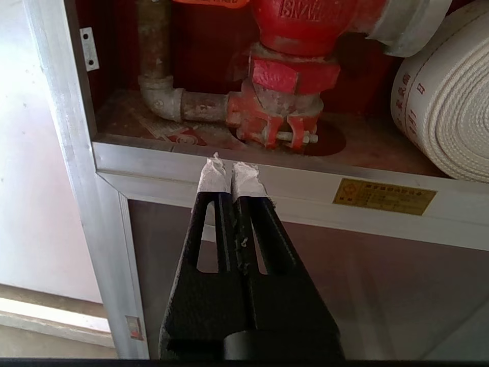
Operator: Length of the straight line joining the brass plate seen at (383, 196) and the silver sill seen at (159, 163)? (Unit: cm)
Robot: 23.3 centimetres
Operator: Can u tell how long the brass plate seen at (383, 196) is
(Unit: cm)
Robot: 9.0 centimetres
Operator: Please identify which of the valve seen at (296, 30) and the dark panel seen at (383, 285) is nearest the camera.
Robot: the valve
Operator: Give me the range from the camera to the silver sill seen at (159, 163). (Unit: cm)
Robot: 35.7 centimetres
